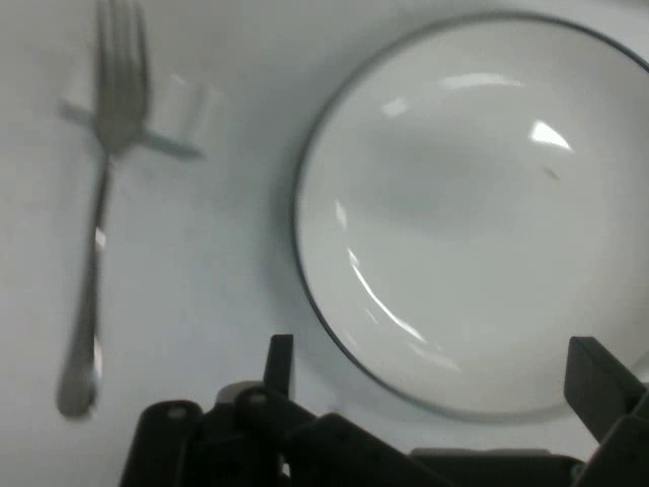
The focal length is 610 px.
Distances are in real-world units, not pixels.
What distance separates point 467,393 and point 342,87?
151mm

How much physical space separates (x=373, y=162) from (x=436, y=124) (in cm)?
3.5

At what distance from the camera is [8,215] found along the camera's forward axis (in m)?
0.302

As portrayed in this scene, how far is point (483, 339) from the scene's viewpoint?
0.287 m

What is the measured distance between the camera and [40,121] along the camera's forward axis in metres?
0.302

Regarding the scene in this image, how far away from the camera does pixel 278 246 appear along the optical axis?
0.968 feet

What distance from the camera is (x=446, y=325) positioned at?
0.945 feet

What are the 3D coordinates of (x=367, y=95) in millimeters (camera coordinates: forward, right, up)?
(282, 19, 68)

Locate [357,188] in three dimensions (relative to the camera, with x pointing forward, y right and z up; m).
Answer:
(0.286, 0.015, 0.026)

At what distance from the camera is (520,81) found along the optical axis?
28.9 centimetres

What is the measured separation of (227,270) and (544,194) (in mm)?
154

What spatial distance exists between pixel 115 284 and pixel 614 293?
9.22 inches

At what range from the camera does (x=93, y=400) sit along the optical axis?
0.297 metres

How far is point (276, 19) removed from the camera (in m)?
0.297

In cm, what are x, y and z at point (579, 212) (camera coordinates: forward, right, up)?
(28.7, 11.8, 1.4)

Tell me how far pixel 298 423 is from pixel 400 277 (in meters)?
0.178

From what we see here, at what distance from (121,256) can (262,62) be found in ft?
0.381

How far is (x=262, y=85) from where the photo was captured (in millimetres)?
297
